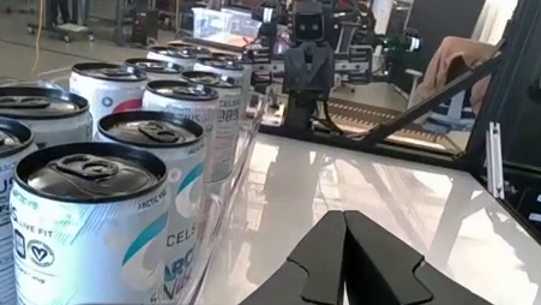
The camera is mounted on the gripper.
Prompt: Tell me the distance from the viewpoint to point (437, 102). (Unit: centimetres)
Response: about 71 centimetres

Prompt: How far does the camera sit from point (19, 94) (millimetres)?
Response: about 239 millimetres

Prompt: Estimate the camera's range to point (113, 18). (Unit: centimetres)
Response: about 480 centimetres

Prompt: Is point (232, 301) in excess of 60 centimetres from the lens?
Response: nope

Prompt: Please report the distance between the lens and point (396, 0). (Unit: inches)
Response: about 151 inches

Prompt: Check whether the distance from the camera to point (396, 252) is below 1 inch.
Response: nope

